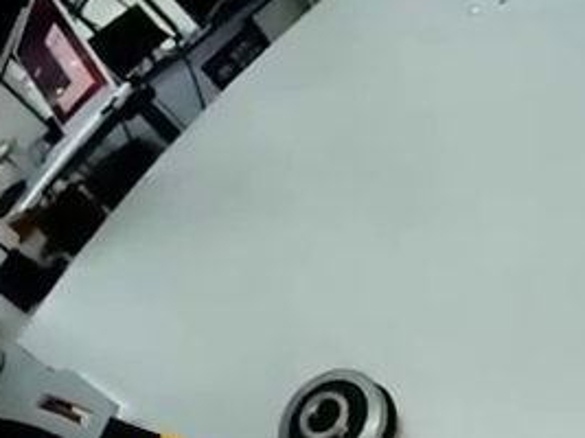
Q1. How much further from the lens than the spot at (465, 397) is the spot at (141, 401)?
A1. 10.3 centimetres

Q2. What's the distance from my viewpoint to the spot at (327, 163)?
A2. 33.7 centimetres

Q3. Which sits further from the lens, the spot at (246, 196) or the spot at (185, 371)?
A3. the spot at (246, 196)

Q4. Give me the range from the camera to the spot at (228, 211).
A4. 37.4 centimetres

